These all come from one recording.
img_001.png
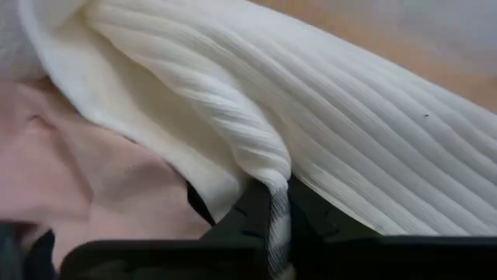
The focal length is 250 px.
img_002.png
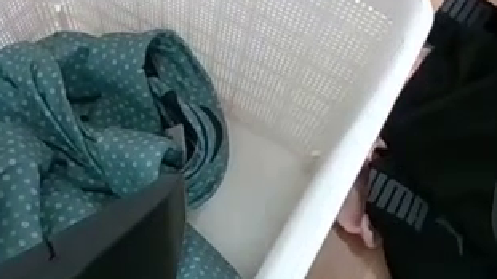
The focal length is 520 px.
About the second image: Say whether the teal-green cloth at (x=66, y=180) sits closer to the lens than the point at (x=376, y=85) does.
No.
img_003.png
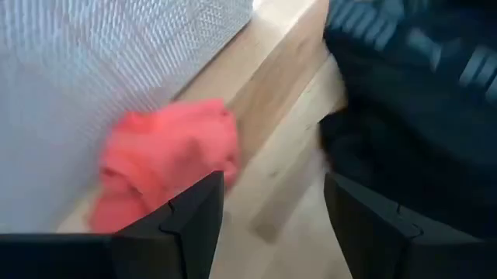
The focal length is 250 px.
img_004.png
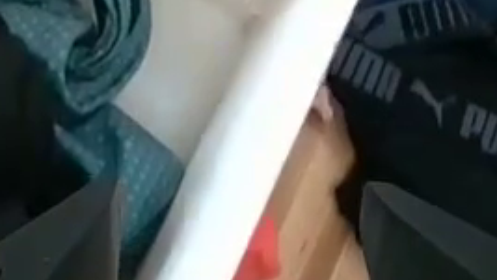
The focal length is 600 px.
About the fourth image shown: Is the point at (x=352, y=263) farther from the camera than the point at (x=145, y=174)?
Yes.
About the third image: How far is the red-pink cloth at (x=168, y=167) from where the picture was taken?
Approximately 15.0 cm.
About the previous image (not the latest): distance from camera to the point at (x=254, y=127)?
Approximately 20.3 cm.
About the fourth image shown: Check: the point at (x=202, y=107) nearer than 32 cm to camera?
No.
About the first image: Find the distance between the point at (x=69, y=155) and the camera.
Approximately 11.8 cm.
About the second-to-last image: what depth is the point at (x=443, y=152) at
Approximately 15.5 cm.
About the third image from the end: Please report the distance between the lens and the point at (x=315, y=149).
Approximately 41.0 cm.
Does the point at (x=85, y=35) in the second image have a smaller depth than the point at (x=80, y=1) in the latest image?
No.
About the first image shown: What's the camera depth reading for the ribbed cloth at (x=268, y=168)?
Approximately 9.2 cm.
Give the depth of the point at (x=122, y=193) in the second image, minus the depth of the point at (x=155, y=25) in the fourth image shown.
-5.9 cm.
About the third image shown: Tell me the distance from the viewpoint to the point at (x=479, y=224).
Approximately 15.0 cm.
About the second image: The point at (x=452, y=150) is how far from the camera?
Approximately 40.3 cm.
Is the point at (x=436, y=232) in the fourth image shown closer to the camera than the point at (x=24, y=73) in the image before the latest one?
Yes.
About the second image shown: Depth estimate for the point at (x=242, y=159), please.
Approximately 43.6 cm.
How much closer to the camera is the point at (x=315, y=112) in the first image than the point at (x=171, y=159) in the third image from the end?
28.4 cm.
